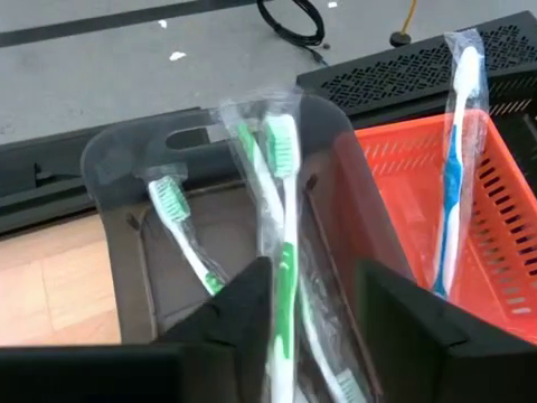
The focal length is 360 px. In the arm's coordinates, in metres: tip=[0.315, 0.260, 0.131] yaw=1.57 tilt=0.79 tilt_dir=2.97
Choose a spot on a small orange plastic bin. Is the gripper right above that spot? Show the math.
Small orange plastic bin: at (518, 286)
Going straight down, the gripper lands at: (259, 322)
Gap right in the image: about 0.168 m
Gap up in the image: about 0.021 m
Image right, in the arm's axes = (cos(yaw), sin(yaw)) = (cos(1.57), sin(1.57)) = (0.001, 1.000)
Image up, in the arm's axes = (-sin(yaw), cos(yaw)) = (-1.000, 0.001)
Move = gap right * image right + gap up * image up = 0.168 * (0.001, 1.000) + 0.021 * (-1.000, 0.001) = (-0.021, 0.168) m
Target = tip + move = (0.315, 0.260) + (-0.021, 0.168) = (0.294, 0.428) m
Distance to move = sqrt((-0.021)^2 + 0.168^2) = 0.169 m
Lined up (within 0.02 m)? 0.169 >= 0.02, so no
